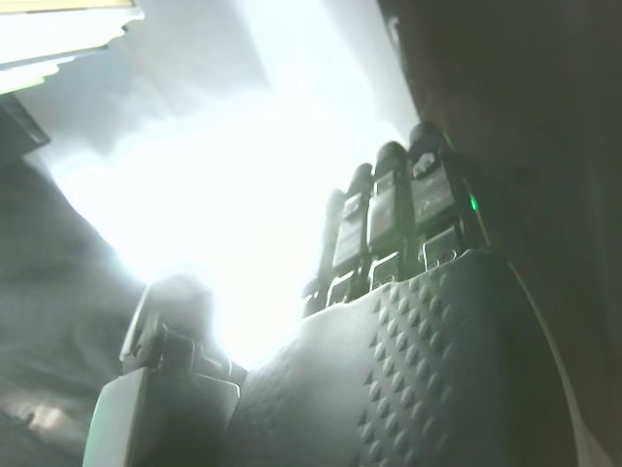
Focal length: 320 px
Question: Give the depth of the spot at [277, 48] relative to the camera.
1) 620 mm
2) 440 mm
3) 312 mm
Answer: 3)

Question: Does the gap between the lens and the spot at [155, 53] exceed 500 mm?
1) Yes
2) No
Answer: 2)

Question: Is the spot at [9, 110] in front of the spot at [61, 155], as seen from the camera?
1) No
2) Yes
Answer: 2)

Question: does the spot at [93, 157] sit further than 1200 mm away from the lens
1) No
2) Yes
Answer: 1)

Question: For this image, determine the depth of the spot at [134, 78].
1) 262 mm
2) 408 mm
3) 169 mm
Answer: 2)

